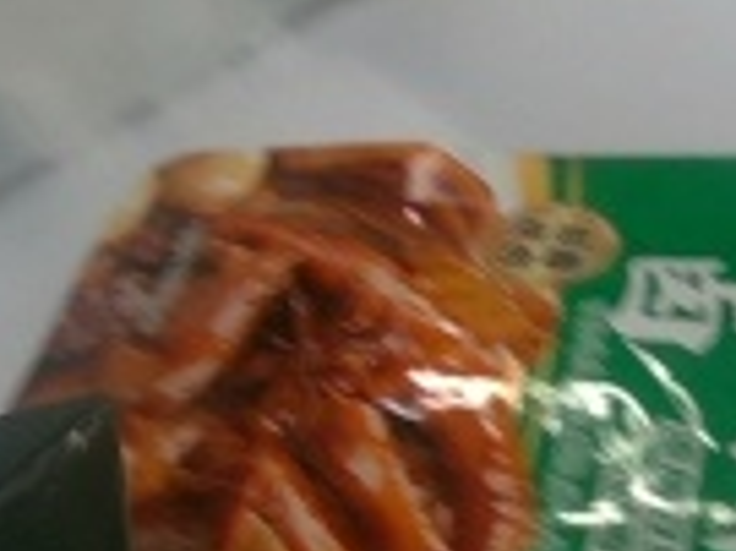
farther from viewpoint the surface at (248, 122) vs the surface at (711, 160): the surface at (248, 122)
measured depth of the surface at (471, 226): 219 mm
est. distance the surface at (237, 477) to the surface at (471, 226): 62 mm
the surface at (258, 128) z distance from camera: 266 mm
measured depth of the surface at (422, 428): 189 mm
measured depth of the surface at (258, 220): 235 mm
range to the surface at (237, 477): 193 mm
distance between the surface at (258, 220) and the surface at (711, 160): 86 mm
